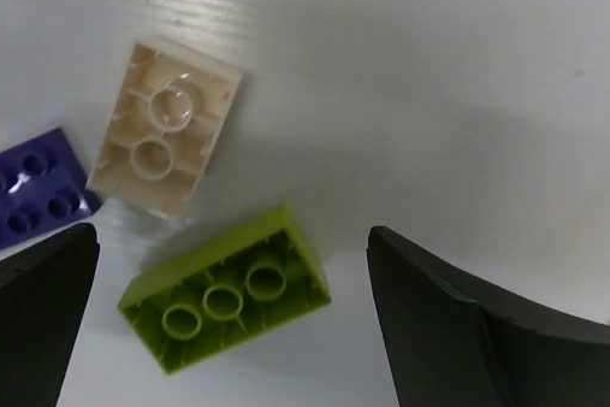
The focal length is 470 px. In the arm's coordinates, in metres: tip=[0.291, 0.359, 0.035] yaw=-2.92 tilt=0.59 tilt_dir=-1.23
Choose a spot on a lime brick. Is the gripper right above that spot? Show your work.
Lime brick: at (226, 290)
Where the gripper would land: (233, 227)
Error right in the picture ~ -0.003 m
Error up in the picture ~ -0.023 m
Picture right, in the arm's axes = (cos(yaw), sin(yaw)) = (cos(-2.92), sin(-2.92)) = (-0.976, -0.220)
Picture up, in the arm's axes = (-sin(yaw), cos(yaw)) = (0.220, -0.976)
Move = error right * picture right + error up * picture up = -0.003 * (-0.976, -0.220) + (-0.023) * (0.220, -0.976) = (-0.002, 0.023) m
New position = tip + move = (0.291, 0.359) + (-0.002, 0.023) = (0.289, 0.382) m
Distance to move = sqrt((-0.002)**2 + 0.023**2) = 0.023 m
Lined up (within 0.02 m)? 0.023 >= 0.02, so no
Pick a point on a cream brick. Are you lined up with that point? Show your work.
Cream brick: at (166, 129)
Where the gripper would land: (233, 227)
Error right in the picture ~ -0.018 m
Error up in the picture ~ 0.035 m
Picture right, in the arm's axes = (cos(yaw), sin(yaw)) = (cos(-2.92), sin(-2.92)) = (-0.976, -0.220)
Picture up, in the arm's axes = (-sin(yaw), cos(yaw)) = (0.220, -0.976)
Move = error right * picture right + error up * picture up = -0.018 * (-0.976, -0.220) + 0.035 * (0.220, -0.976) = (0.025, -0.030) m
New position = tip + move = (0.291, 0.359) + (0.025, -0.030) = (0.316, 0.329) m
Distance to move = sqrt(0.025**2 + (-0.030)**2) = 0.039 m
Lined up (within 0.02 m)? 0.039 >= 0.02, so no
